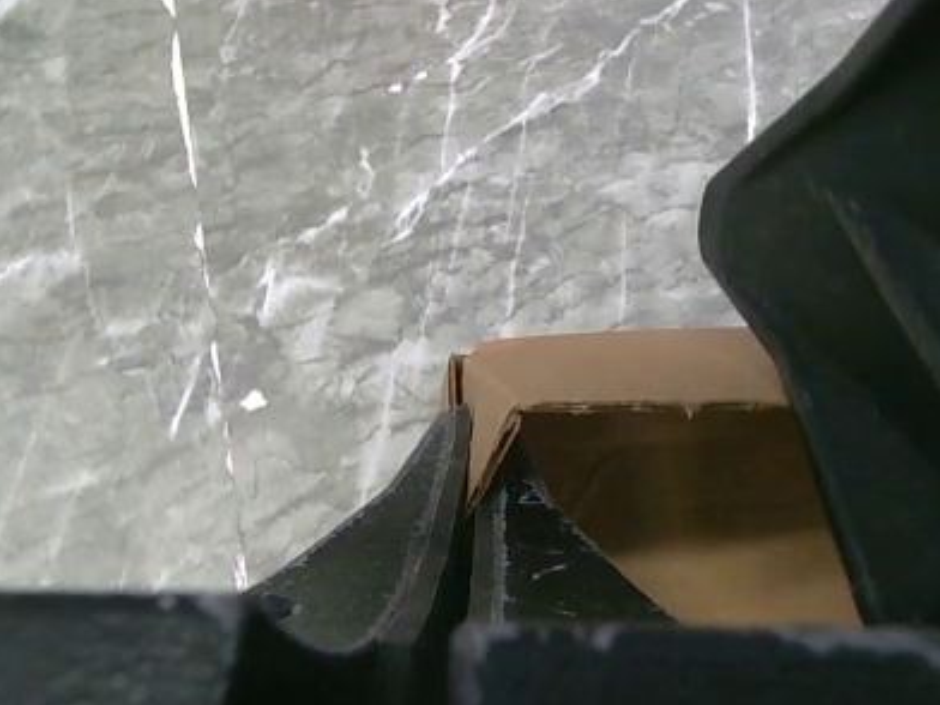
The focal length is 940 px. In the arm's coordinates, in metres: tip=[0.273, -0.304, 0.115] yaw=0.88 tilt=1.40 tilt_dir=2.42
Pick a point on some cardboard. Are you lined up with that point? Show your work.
Cardboard: at (660, 435)
Spot straight below the gripper: (484, 443)
Gap right in the picture: about 0.034 m
Gap up in the picture: about 0.010 m
Picture right, in the arm's axes = (cos(yaw), sin(yaw)) = (cos(0.88), sin(0.88)) = (0.637, 0.771)
Picture up, in the arm's axes = (-sin(yaw), cos(yaw)) = (-0.771, 0.637)
Move = gap right * picture right + gap up * picture up = 0.034 * (0.637, 0.771) + 0.010 * (-0.771, 0.637) = (0.014, 0.033) m
New position = tip + move = (0.273, -0.304) + (0.014, 0.033) = (0.287, -0.271) m
Distance to move = sqrt(0.014^2 + 0.033^2) = 0.036 m
Lined up (within 0.02 m)? 0.036 >= 0.02, so no
